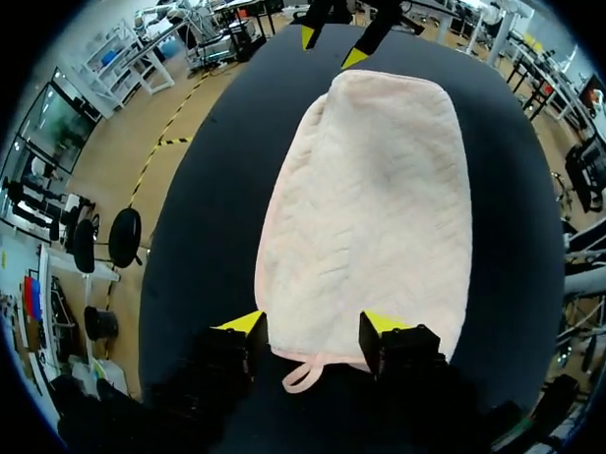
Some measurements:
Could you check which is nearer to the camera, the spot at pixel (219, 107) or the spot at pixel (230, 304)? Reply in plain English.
I'd say the spot at pixel (230, 304).
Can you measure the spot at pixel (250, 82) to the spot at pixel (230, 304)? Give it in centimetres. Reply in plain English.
Roughly 36.0 cm.
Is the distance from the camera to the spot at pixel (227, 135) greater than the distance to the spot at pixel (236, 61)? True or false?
False.
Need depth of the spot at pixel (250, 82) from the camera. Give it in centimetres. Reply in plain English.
Roughly 30.3 cm.
